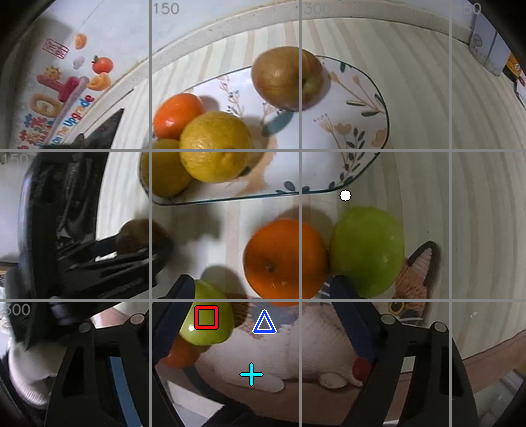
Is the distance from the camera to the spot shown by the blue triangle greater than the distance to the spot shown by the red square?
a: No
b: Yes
b

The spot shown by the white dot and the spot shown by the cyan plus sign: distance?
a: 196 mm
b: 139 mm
a

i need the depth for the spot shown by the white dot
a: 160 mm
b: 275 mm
a

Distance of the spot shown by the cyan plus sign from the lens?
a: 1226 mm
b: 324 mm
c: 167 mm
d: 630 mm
c

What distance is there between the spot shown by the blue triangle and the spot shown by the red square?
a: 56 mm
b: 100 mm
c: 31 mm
a

